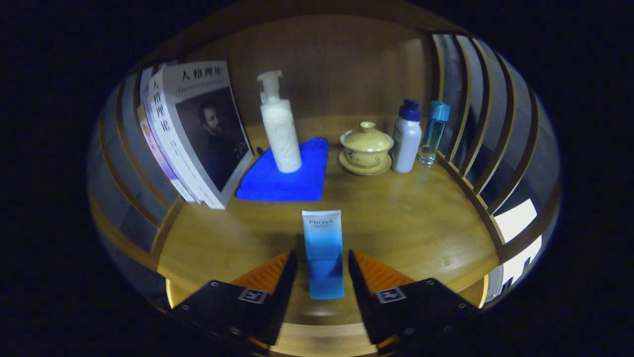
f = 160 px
closest between the wooden countertop at [411, 218] and point [405, 96] = The wooden countertop at [411, 218].
the white pump bottle at [280, 134] distance from viewpoint = 8 inches.
the wooden countertop at [411, 218] to the blue cloth at [302, 183] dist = 6 inches.
point [225, 208] depth value = 9 inches.
front-most of point [354, 299], the blue cloth at [302, 183] = Point [354, 299].
distance from camera to point [347, 176] = 10 inches.
point [397, 267] camera range = 5 inches.
